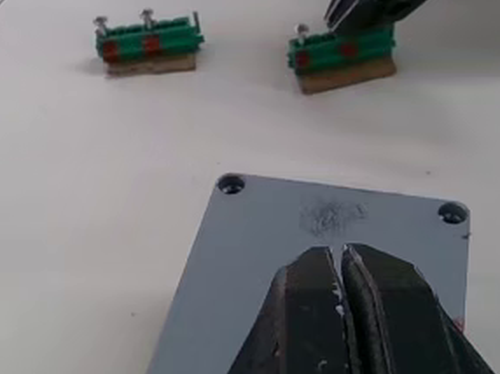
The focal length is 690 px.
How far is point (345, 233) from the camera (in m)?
0.19
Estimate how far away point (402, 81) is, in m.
0.31
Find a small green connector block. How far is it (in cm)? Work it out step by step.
Pixel: (327, 60)
Endpoints: (289, 60), (392, 60)
Span in the image = 392 - 289 = 103 px
True span: about 4.7 cm
Distance = focal length * true span / span in the image = 690 * 4.7 / 103 = 31.5 cm
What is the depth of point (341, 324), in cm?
7.2
